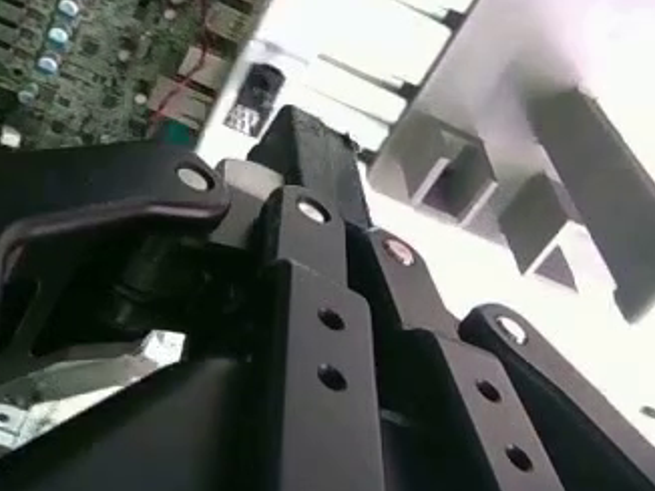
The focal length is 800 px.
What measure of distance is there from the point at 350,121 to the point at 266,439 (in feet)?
1.069

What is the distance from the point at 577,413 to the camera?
113mm

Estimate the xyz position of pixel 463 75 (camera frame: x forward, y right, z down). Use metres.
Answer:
(0.372, 0.062, -0.079)

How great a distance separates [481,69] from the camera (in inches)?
14.59

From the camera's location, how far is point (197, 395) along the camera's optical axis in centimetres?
8.4

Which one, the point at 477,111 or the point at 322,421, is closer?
the point at 322,421

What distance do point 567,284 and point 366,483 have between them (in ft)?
1.133

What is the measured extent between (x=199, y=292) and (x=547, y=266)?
0.316 m

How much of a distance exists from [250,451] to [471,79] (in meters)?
0.321

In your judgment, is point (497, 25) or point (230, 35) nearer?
point (230, 35)

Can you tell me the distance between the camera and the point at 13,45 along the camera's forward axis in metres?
0.336

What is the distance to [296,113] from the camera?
0.528ft

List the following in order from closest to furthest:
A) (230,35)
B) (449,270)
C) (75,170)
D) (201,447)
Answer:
1. (201,447)
2. (75,170)
3. (230,35)
4. (449,270)

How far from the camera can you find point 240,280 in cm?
11.4

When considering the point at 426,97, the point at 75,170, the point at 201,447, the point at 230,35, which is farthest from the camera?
the point at 426,97

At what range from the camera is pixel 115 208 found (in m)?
0.099

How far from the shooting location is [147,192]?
0.105 m

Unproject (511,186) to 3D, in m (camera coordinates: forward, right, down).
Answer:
(0.408, 0.091, -0.030)

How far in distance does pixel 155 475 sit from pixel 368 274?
5.8cm

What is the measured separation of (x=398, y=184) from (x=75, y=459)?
34.5cm

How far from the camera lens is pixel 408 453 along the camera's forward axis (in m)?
0.093

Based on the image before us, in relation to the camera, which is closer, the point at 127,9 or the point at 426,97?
the point at 127,9

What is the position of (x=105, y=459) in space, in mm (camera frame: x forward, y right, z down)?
(70, -20, 19)
